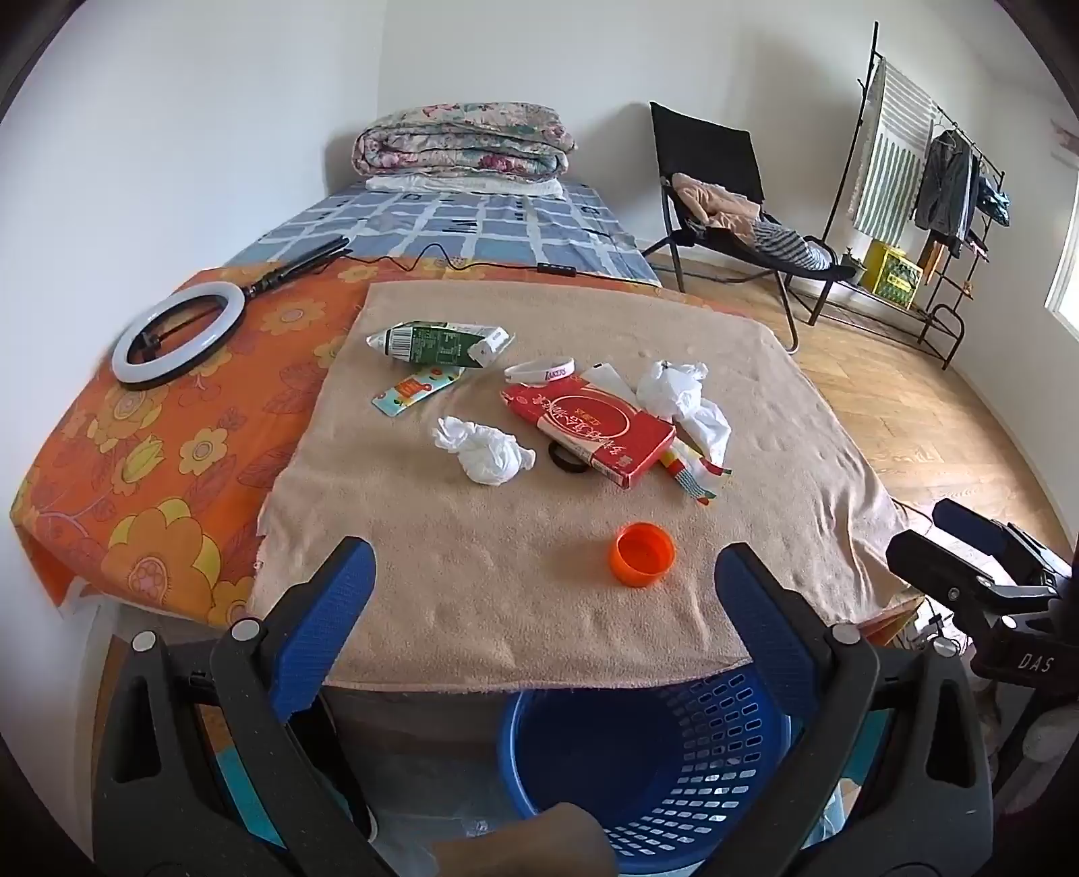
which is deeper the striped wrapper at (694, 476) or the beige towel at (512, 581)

The striped wrapper

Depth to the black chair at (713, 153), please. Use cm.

~141.0 centimeters

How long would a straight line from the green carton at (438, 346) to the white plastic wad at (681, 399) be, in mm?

~243 millimeters

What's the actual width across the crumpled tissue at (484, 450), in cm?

~4.4 centimeters

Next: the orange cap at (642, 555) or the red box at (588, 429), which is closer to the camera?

The orange cap

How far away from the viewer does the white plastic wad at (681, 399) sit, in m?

~0.381 meters

